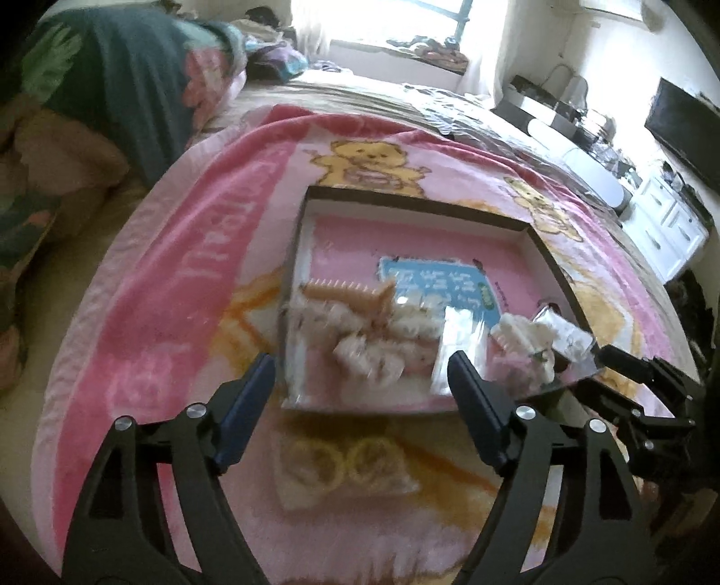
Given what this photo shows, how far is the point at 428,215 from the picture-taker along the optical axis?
1.019 ft

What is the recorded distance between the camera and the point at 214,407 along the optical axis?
73 mm

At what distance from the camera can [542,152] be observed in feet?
2.959

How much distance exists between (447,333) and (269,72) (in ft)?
3.581

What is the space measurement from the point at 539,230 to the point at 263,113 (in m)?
0.555

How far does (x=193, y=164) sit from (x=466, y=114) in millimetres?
1163

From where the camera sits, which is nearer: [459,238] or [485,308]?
[485,308]

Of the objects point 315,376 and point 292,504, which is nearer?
point 292,504

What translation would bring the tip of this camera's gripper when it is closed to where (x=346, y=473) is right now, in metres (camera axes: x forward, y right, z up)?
(0.004, -0.007, -0.073)

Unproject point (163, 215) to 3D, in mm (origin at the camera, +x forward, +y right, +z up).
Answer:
(250, -223, 81)

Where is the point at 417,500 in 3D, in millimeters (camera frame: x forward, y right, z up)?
(136, 37, -136)

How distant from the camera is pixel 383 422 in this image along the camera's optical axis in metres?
0.169

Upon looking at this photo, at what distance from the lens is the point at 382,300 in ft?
0.658

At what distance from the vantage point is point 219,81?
0.942 feet

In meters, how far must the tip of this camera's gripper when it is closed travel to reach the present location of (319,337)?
0.052

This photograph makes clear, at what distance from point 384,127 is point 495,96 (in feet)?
7.631

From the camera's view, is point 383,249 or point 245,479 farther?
point 383,249

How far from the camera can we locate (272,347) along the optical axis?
19.6 cm

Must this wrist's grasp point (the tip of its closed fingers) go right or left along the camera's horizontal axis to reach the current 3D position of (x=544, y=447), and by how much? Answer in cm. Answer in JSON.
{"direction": "right", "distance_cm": 4.9}

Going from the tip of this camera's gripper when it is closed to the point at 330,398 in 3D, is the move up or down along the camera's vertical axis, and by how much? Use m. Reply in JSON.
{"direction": "down", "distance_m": 0.039}

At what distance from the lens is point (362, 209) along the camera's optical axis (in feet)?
0.978

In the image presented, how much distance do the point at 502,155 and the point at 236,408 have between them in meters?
0.812

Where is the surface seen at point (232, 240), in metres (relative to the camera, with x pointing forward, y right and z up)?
(0.256, -0.127, 0.047)

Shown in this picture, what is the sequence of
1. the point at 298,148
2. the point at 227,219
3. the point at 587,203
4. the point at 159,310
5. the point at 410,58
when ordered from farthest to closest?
the point at 410,58
the point at 587,203
the point at 298,148
the point at 227,219
the point at 159,310

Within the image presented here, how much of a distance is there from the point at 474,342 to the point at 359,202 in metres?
0.186

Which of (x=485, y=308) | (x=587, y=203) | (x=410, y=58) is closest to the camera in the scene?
(x=485, y=308)

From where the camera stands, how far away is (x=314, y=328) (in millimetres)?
176
